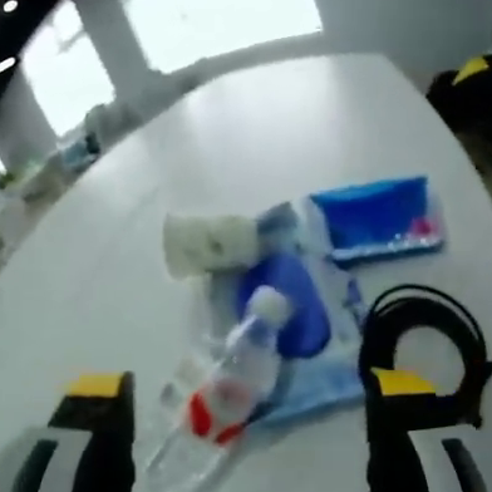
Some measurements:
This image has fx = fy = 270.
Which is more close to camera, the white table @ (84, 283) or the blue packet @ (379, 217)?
Looks like the blue packet.
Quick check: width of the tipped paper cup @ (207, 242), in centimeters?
I'd estimate 5.2 centimeters.
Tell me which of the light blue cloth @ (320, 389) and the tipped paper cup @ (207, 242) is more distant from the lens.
The tipped paper cup is further away.
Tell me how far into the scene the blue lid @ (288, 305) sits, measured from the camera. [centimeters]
Depth: 20.3 centimeters.
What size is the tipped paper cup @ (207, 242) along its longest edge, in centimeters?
About 8.9 centimeters.
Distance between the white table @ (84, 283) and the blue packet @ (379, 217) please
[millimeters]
About 419 millimeters apart.
